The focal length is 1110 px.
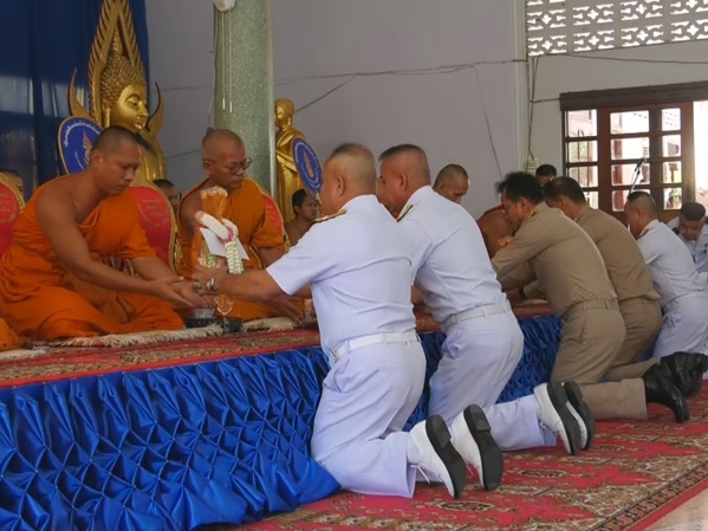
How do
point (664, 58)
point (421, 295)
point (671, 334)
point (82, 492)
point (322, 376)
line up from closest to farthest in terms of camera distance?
1. point (82, 492)
2. point (322, 376)
3. point (421, 295)
4. point (671, 334)
5. point (664, 58)

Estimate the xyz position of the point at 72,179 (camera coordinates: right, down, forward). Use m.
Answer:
(-1.16, -0.36, 4.56)

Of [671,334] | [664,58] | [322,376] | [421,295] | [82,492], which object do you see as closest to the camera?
[82,492]

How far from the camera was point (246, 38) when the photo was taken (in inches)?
266

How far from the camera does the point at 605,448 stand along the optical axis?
4.33 m

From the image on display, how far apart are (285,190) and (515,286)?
4243 mm

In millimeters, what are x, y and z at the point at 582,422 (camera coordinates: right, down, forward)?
(860, 592, 4195)

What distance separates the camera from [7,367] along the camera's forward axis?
124 inches

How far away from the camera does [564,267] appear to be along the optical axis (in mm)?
5118

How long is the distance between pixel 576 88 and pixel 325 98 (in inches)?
98.1

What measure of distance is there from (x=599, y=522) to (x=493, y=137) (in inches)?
288

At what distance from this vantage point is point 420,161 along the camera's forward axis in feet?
14.6

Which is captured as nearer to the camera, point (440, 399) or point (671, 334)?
point (440, 399)

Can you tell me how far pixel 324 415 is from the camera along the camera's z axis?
3.62 metres

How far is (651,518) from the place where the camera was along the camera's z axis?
3.20m

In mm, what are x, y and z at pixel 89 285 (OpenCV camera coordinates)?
(-1134, 86, 4748)

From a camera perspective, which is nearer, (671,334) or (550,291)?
(550,291)

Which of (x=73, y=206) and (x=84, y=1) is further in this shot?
(x=84, y=1)

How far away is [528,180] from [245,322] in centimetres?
160

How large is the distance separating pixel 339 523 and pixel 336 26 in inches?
328

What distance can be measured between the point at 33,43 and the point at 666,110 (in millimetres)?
5580

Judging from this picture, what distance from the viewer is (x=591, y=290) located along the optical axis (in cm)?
514

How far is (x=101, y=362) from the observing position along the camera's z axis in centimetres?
323
